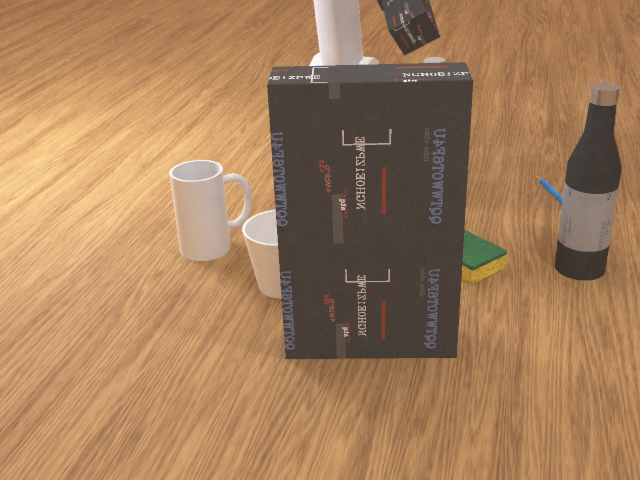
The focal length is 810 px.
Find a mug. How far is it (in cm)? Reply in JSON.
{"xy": [204, 208], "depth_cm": 100.5}
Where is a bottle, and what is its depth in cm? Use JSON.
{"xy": [590, 191], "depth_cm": 91.3}
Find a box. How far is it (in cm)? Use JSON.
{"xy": [370, 206], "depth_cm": 76.2}
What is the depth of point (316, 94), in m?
0.710
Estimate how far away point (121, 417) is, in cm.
78.1
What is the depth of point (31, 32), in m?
2.112
